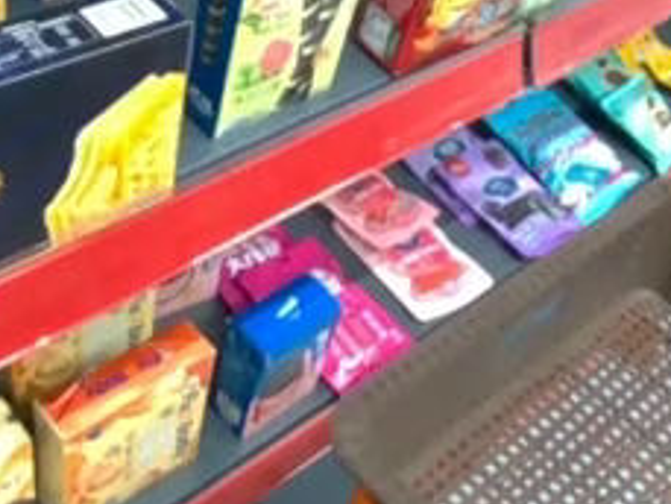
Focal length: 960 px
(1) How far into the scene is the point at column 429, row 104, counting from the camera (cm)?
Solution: about 63.0 cm
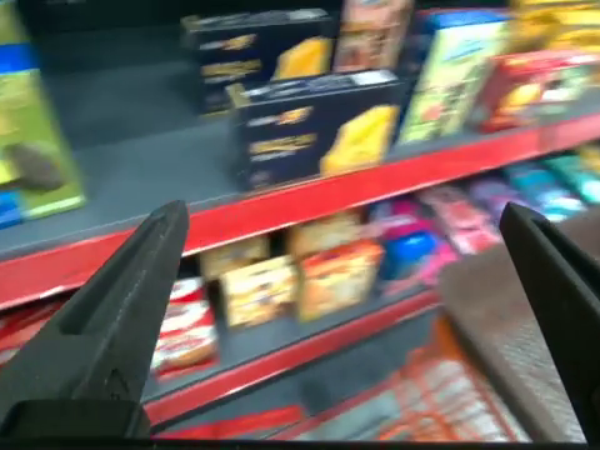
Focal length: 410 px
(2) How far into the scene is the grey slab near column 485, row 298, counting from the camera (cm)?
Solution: about 54.2 cm
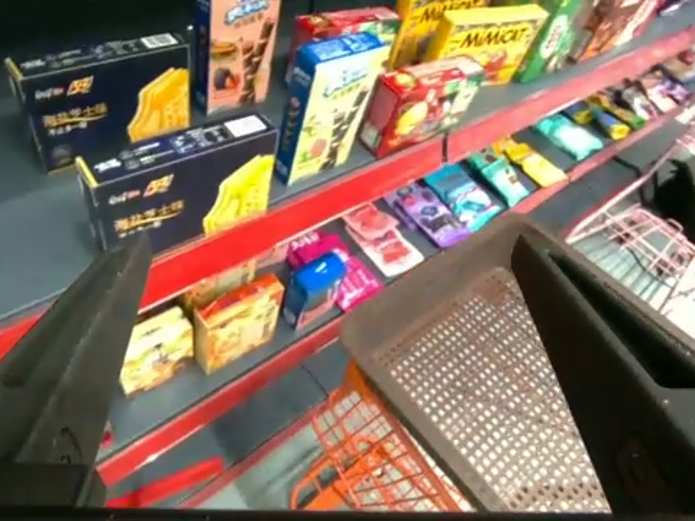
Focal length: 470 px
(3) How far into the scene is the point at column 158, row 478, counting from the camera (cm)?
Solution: about 106.3 cm
